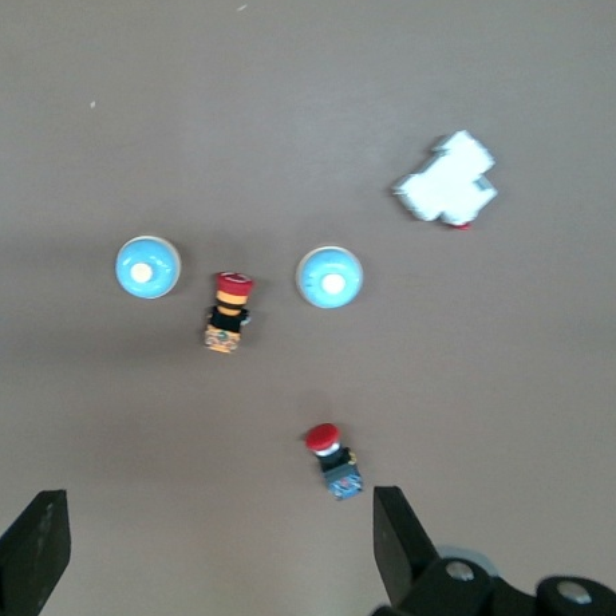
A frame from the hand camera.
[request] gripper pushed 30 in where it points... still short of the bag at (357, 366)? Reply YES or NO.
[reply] I'd need a view that shows the bag, and this one doesn't.
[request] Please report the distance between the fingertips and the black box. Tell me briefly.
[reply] The camera can't see the black box from here.
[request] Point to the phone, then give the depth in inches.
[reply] This photo doesn't show any phone.
[request] Where in the image can you see the white block?
[reply] (447, 181)
